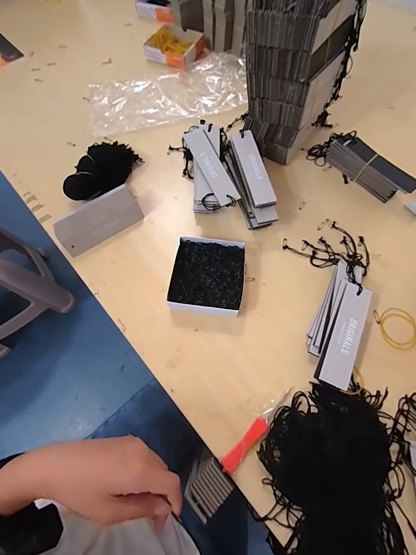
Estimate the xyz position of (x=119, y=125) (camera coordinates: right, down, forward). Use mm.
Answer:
(-176, -303, 508)

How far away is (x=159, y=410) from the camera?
1.479 ft

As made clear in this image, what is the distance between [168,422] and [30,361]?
89.9 cm

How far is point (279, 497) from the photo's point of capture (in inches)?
10.49

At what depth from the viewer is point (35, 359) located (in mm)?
1044

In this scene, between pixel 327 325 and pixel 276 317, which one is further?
pixel 276 317

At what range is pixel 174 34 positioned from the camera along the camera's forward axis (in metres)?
0.597

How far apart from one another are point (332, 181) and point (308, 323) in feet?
0.868

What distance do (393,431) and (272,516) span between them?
16.3cm

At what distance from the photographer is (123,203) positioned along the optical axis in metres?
0.400

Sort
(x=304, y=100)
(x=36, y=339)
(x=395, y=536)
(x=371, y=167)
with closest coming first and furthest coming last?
(x=395, y=536) → (x=304, y=100) → (x=371, y=167) → (x=36, y=339)

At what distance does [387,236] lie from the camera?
39.7cm

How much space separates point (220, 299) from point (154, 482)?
0.677 feet

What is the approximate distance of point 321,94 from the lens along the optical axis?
0.402 metres

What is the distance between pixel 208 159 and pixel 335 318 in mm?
275

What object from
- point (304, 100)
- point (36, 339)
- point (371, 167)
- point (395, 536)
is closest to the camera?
point (395, 536)

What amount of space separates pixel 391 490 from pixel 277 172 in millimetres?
455

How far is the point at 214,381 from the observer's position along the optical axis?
1.044 feet

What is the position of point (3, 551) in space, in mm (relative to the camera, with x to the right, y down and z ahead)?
(-193, 258, 241)

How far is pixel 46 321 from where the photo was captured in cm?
109.1

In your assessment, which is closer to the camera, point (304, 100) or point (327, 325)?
point (327, 325)

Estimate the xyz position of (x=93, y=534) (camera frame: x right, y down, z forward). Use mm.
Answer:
(-140, 314, 312)

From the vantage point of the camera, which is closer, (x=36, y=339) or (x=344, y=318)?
(x=344, y=318)
